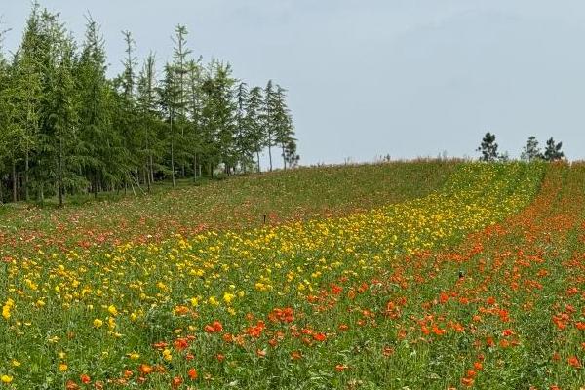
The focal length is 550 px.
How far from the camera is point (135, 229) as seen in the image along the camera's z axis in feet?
56.4

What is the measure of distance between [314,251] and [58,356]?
759 cm

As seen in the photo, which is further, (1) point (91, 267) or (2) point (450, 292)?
(1) point (91, 267)

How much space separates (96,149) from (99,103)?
268cm

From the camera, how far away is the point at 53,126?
29141 millimetres

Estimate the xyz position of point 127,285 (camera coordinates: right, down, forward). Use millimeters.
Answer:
(-2797, 1526, 9375)

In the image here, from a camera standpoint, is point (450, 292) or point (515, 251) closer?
point (450, 292)

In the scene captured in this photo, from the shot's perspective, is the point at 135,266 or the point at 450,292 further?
the point at 135,266

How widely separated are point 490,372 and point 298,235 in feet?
33.0

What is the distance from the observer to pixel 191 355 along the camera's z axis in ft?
19.0

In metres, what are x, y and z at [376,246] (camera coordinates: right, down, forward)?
(2.18, 1.32, 14.34)

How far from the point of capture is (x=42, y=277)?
9.91 meters

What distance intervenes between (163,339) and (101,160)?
28286 mm

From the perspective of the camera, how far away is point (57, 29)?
121 feet

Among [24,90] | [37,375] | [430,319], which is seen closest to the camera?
[37,375]

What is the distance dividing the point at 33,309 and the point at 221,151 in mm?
39354

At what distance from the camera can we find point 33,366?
19.0 ft

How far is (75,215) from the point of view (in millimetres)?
21484

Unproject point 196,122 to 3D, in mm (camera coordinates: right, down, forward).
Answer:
(-7818, -5913, 45094)

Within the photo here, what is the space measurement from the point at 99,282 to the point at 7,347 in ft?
10.3

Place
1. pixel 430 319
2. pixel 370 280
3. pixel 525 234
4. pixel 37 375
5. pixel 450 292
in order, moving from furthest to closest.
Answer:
pixel 525 234
pixel 370 280
pixel 450 292
pixel 430 319
pixel 37 375

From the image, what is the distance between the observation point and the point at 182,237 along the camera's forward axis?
48.6 feet

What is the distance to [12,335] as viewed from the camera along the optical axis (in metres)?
6.73
